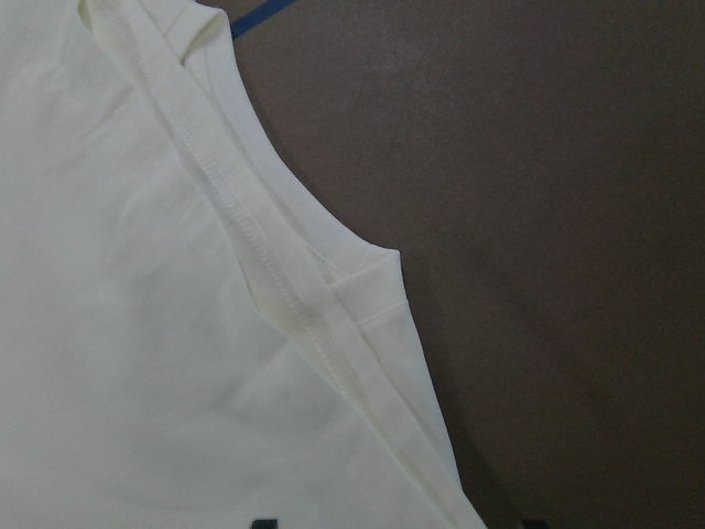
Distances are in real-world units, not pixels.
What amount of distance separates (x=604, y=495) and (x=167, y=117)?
0.850 ft

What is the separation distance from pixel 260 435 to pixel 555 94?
0.20m

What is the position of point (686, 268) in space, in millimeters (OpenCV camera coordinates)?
(133, 2, 203)

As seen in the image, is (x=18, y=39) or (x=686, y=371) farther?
(x=18, y=39)

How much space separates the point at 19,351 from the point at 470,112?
0.25m

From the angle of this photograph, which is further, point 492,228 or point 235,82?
point 235,82

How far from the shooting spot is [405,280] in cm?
22.4

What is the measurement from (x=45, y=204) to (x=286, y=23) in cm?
15.8

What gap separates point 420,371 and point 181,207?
13.9cm

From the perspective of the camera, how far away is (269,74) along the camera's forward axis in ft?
0.86

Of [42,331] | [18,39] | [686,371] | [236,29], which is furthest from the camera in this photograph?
[18,39]

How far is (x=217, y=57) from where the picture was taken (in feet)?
0.88

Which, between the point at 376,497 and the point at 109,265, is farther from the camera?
the point at 109,265

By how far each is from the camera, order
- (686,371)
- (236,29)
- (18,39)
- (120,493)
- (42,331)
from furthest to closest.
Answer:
(18,39)
(236,29)
(42,331)
(120,493)
(686,371)

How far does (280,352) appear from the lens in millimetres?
223

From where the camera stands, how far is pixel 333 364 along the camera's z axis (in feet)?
0.71

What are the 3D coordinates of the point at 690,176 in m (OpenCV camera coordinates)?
(0.140, -0.036, 0.211)

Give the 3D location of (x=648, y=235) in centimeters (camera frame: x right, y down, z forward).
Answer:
(12.1, -1.1, 20.9)

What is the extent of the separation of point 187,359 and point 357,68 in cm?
16.2

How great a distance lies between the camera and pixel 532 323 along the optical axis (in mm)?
209

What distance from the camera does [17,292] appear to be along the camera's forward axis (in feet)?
0.84

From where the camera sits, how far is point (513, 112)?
0.765 feet

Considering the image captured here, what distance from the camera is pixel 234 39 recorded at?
272 mm
